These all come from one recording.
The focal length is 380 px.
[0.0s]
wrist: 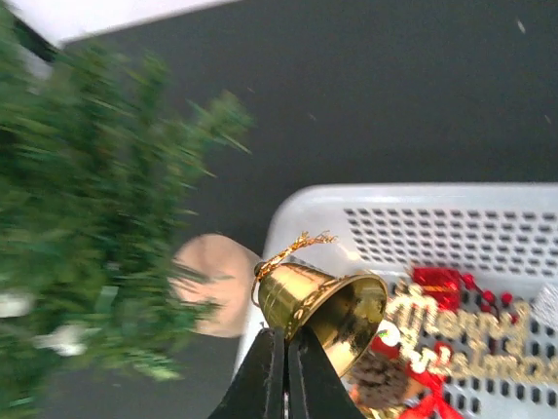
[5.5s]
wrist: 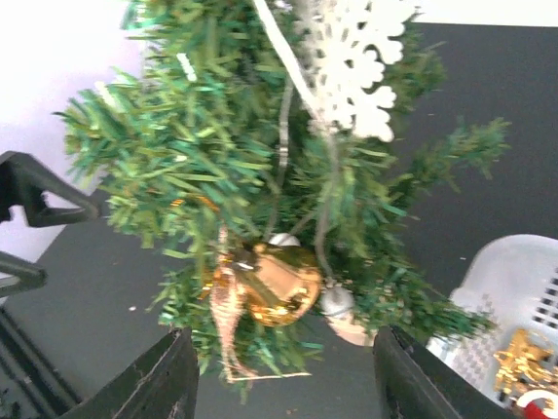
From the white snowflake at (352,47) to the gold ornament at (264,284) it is 9.8 cm.
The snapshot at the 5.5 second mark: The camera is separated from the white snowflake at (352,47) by 15.0 cm.
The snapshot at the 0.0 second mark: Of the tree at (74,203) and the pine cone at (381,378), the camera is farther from the pine cone.
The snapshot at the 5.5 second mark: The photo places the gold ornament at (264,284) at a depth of 14.4 cm.
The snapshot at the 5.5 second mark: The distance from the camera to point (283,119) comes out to 15.6 cm.
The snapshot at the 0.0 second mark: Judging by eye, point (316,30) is 49.0 cm from the camera.
